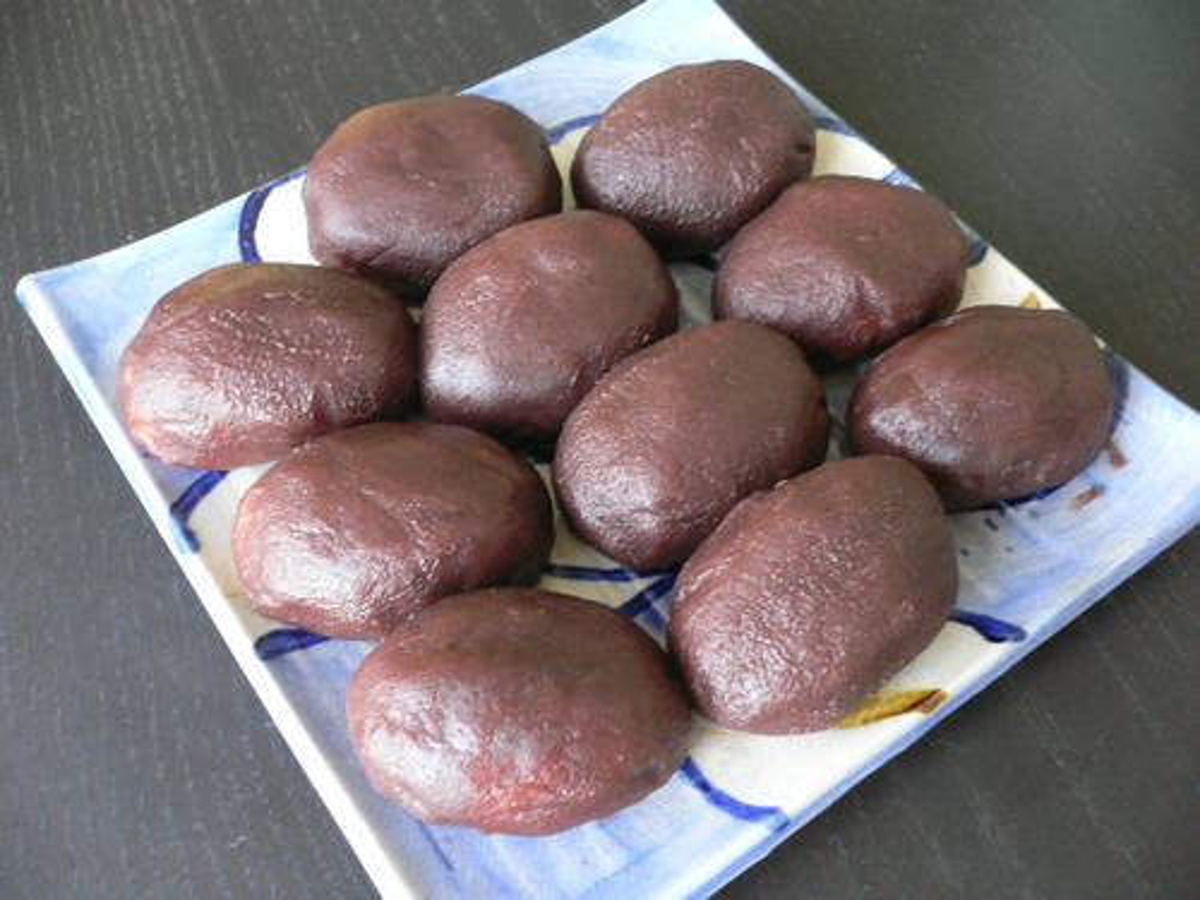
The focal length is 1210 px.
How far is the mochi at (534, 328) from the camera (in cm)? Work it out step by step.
Opposite edges: (420, 323), (678, 323)
Actual size: about 6.1 cm
Size in pixels = 678 - 420 = 258 px
Distance = focal length * actual size / size in pixels = 1210 * 6.1 / 258 = 28.6 cm
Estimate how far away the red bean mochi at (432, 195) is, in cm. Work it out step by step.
Opposite edges: (301, 195), (562, 195)
Actual size: about 6.6 cm
Size in pixels = 562 - 301 = 261 px
Distance = focal length * actual size / size in pixels = 1210 * 6.6 / 261 = 30.6 cm
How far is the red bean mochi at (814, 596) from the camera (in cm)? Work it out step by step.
Opposite edges: (672, 594), (958, 594)
Actual size: about 6.0 cm
Size in pixels = 958 - 672 = 286 px
Distance = focal length * actual size / size in pixels = 1210 * 6.0 / 286 = 25.4 cm
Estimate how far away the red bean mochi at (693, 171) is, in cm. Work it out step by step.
Opposite edges: (592, 209), (765, 69)
Actual size: about 5.8 cm
Size in pixels = sqrt((765 - 592)^2 + (209 - 69)^2) = 223 px
Distance = focal length * actual size / size in pixels = 1210 * 5.8 / 223 = 31.5 cm
